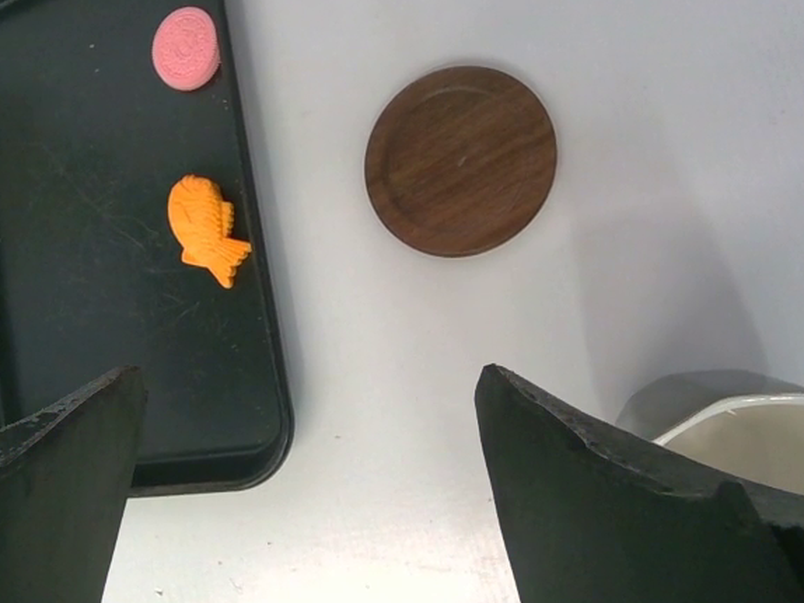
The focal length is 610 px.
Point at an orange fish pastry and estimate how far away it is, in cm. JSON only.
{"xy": [199, 209], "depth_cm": 32.1}
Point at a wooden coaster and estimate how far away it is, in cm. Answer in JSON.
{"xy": [462, 138], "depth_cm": 28.0}
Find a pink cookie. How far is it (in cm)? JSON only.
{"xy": [186, 58], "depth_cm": 33.4}
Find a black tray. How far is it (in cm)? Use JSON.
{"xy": [62, 139], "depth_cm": 37.7}
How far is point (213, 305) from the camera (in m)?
0.34
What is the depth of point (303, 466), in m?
0.32
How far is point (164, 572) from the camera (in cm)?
35.5
